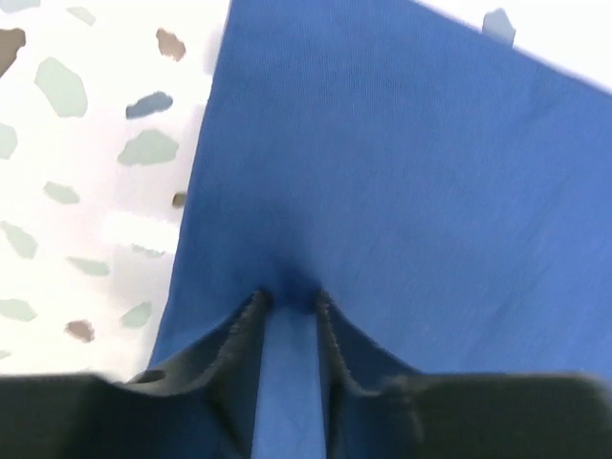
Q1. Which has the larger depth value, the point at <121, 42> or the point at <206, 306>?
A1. point at <206, 306>

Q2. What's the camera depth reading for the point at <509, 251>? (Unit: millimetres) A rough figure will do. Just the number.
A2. 156

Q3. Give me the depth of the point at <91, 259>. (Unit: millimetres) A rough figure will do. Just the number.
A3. 138

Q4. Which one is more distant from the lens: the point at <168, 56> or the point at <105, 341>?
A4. point at <105, 341>

